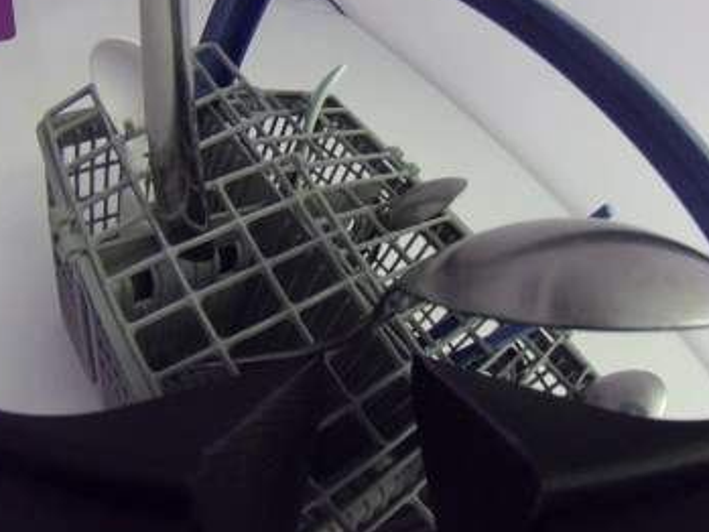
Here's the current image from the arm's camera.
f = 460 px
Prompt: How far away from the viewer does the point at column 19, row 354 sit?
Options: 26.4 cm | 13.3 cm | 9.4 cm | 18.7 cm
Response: 18.7 cm

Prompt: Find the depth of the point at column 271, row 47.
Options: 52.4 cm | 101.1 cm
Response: 52.4 cm

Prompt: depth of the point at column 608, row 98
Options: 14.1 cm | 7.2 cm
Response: 7.2 cm

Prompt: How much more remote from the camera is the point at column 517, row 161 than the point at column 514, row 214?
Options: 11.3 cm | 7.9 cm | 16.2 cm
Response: 11.3 cm

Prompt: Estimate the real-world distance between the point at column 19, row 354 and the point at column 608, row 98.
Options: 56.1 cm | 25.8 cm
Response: 25.8 cm

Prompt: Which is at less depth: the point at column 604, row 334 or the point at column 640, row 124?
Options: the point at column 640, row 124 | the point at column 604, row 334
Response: the point at column 640, row 124

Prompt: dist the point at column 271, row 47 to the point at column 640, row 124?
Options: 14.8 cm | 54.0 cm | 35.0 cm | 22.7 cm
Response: 54.0 cm

